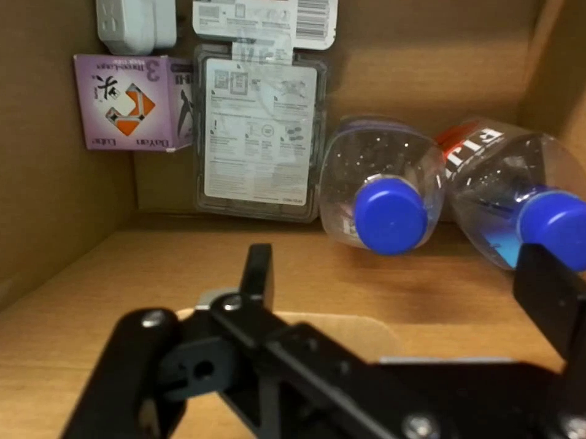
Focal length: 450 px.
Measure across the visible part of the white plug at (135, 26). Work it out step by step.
Physical size ≈ 5.6 cm
Edge pixels: (97, 26), (176, 26)
Size in the image = 176 - 97 = 79 px
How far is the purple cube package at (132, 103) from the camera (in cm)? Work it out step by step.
Physical size ≈ 5.9 cm
Edge pixels: (131, 150), (133, 57)
Size in the image = sqrt((133 - 131)^2 + (150 - 57)^2) = 93 px
Depth = focal length * physical size / size in the image = 450 * 5.9 / 93 = 28.5 cm
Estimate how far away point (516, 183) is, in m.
0.216
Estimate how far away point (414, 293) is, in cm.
25.2
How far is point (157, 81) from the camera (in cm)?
28.8
